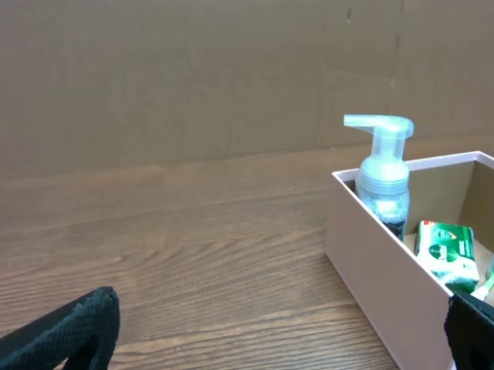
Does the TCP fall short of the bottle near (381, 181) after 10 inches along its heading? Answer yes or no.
no
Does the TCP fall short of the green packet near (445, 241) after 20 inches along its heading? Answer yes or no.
no
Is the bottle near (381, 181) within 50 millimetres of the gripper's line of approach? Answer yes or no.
no
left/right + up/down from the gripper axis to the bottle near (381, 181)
3.1 inches to the right and 1.8 inches down
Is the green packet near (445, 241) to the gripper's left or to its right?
right
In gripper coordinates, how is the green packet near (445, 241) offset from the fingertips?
6.7 inches to the right, 5.3 inches down and 8.7 inches forward
